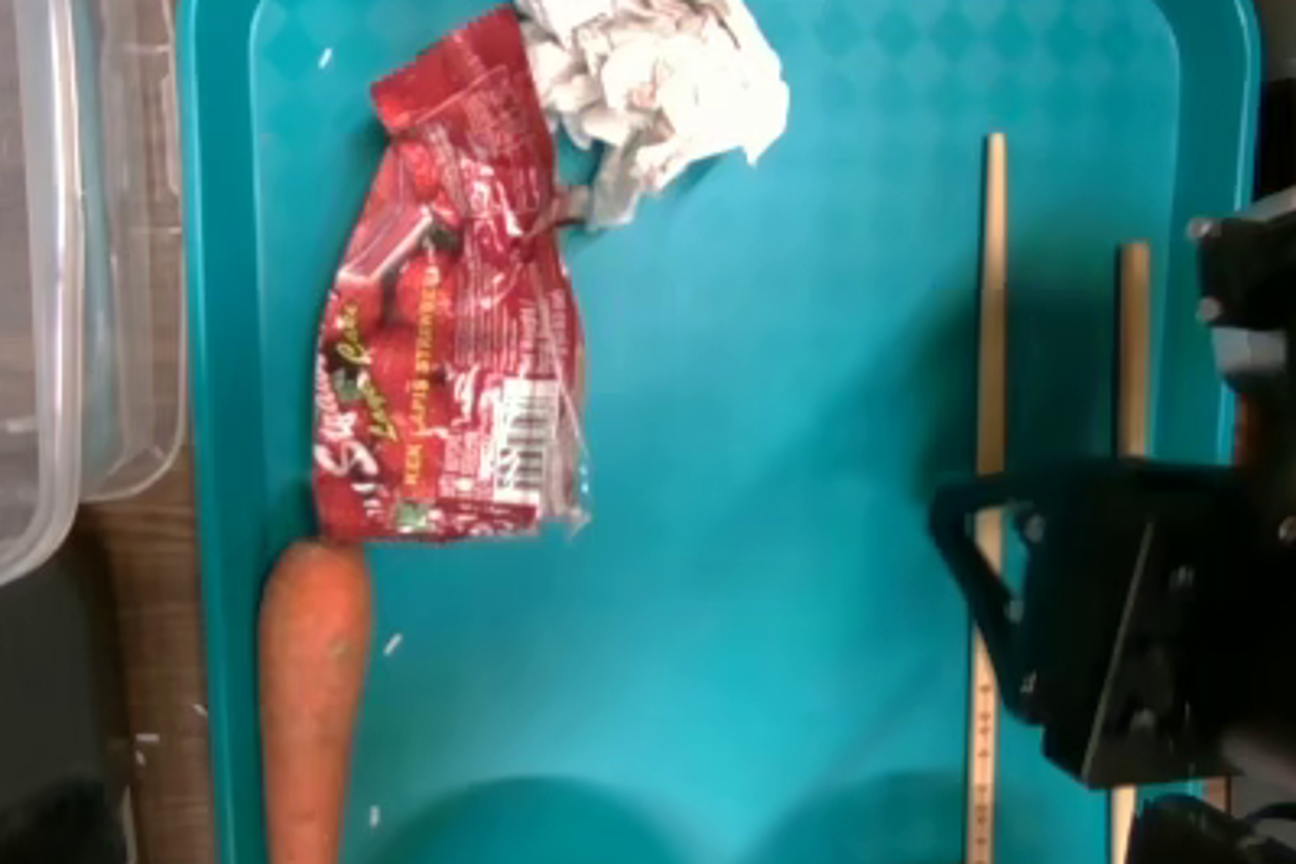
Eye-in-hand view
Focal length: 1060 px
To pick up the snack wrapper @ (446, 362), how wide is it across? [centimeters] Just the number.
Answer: 5.8
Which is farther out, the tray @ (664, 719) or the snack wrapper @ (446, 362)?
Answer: tray
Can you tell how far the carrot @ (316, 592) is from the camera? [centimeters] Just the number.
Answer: 27.8
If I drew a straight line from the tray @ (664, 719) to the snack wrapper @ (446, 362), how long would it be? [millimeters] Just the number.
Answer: 129
